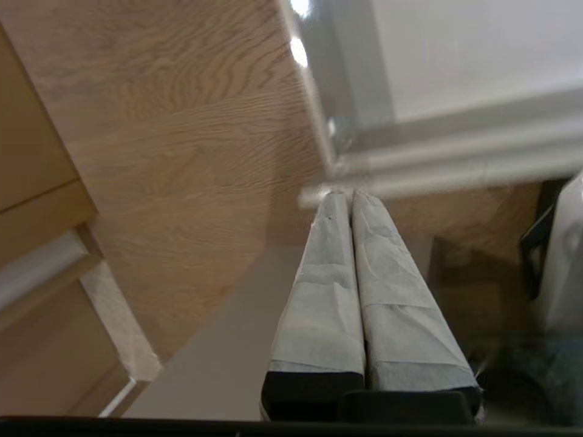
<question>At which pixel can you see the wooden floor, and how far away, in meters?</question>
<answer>(x=167, y=121), 1.3 m</answer>
